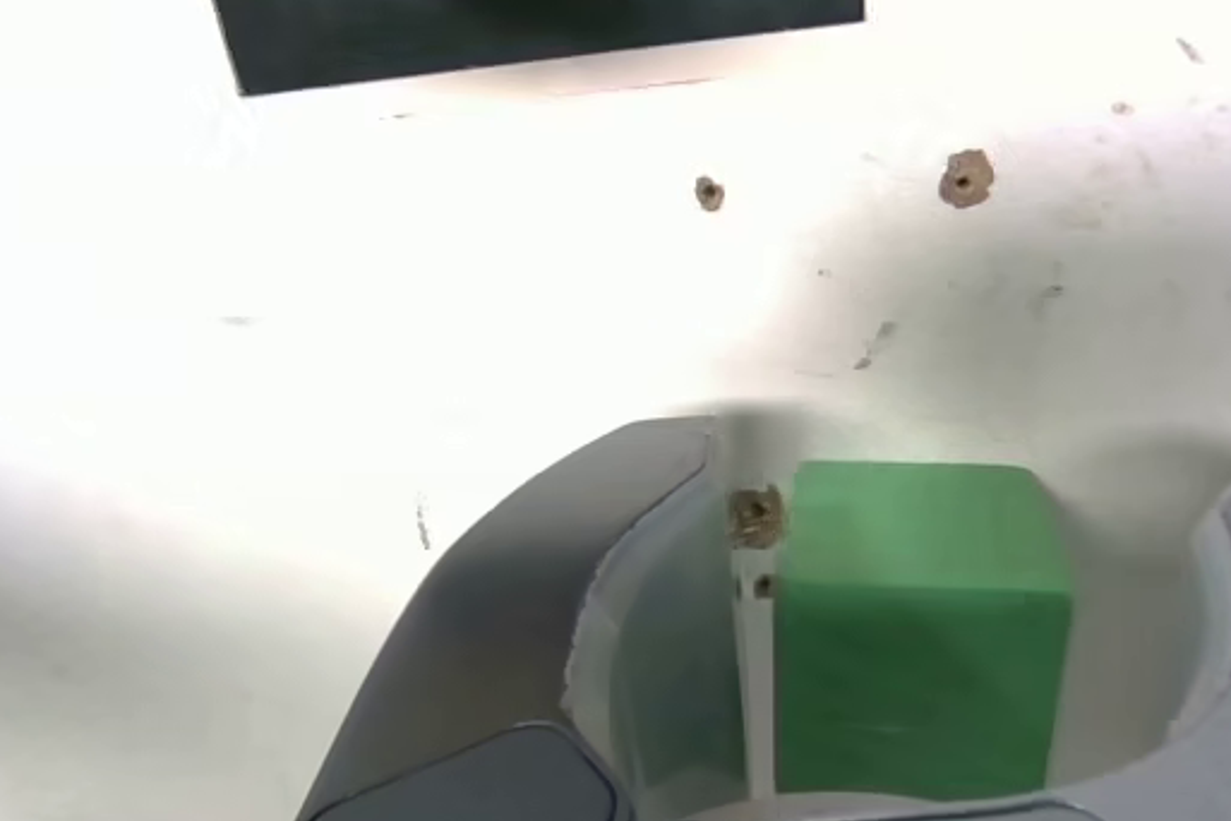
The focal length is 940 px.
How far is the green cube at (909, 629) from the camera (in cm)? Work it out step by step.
Real span ≈ 3.9 cm
Opposite edges: (777, 625), (1069, 635)
Apparent span = √((1069 - 777)² + (635 - 625)²) = 292 px
Depth = focal length · real span / apparent span = 940 · 3.9 / 292 = 12.6 cm
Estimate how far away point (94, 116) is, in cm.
15.1
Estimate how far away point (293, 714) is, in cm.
20.4
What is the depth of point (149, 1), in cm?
14.2
